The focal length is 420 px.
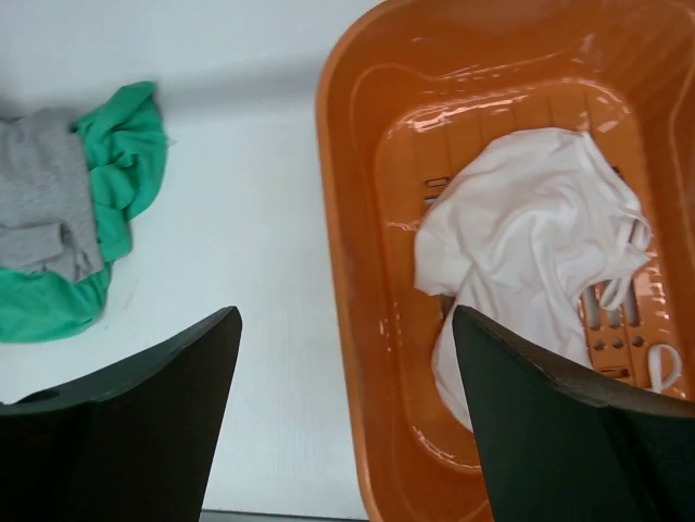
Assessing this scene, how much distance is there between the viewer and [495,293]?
1.151ft

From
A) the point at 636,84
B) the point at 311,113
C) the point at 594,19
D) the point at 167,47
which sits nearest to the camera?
the point at 594,19

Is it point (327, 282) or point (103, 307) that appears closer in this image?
point (327, 282)

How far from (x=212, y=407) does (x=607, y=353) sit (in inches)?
14.54

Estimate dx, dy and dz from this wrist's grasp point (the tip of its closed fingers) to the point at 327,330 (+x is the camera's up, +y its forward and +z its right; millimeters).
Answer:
(-49, 297, -21)

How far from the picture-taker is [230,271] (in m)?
0.47

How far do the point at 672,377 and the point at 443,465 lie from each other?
0.691ft

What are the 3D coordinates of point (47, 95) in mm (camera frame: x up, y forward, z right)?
(222, 543, -391)

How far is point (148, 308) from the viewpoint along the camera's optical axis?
1.615 feet

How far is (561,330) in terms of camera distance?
35.9 cm

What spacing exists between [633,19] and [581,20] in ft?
0.11

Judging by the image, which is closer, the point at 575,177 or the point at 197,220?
the point at 575,177

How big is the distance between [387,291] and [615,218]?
0.690ft

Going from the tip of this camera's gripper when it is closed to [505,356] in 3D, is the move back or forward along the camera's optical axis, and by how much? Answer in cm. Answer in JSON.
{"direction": "back", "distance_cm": 4.9}

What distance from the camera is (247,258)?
1.544ft

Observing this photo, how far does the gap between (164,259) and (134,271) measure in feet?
0.14

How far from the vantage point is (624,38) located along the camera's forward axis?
0.32m

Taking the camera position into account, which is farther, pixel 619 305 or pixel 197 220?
pixel 197 220

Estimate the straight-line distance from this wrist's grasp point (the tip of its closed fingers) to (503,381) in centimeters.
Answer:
6.2

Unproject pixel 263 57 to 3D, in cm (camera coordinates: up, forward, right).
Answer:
(24.0, 48.4, -9.8)

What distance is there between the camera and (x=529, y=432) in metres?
0.09

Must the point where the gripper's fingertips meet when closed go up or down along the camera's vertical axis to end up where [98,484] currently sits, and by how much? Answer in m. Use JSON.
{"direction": "down", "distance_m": 0.018}

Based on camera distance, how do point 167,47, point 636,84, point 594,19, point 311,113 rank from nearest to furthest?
point 594,19, point 636,84, point 311,113, point 167,47

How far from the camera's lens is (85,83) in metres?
0.53

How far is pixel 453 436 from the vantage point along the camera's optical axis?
397mm

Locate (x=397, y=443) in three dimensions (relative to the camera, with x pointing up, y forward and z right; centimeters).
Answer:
(-14.6, 34.9, 4.1)

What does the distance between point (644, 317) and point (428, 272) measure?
19.4 centimetres
